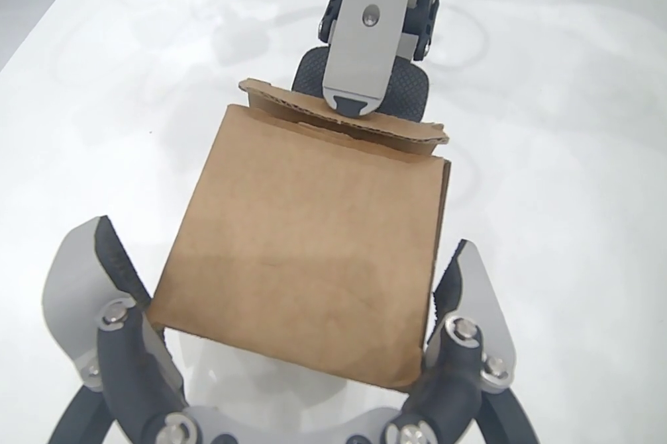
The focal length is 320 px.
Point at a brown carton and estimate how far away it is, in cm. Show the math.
Position in the image: (304, 250)
Opposite edges: (190, 202), (434, 261)
Size in the image = sqrt((434 - 190)^2 + (261 - 202)^2) = 251 px
True size: about 8.3 cm
Depth = focal length * true size / size in the image = 320 * 8.3 / 251 = 10.6 cm
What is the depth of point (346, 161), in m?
0.115
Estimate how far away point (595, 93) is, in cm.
23.0
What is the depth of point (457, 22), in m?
0.248
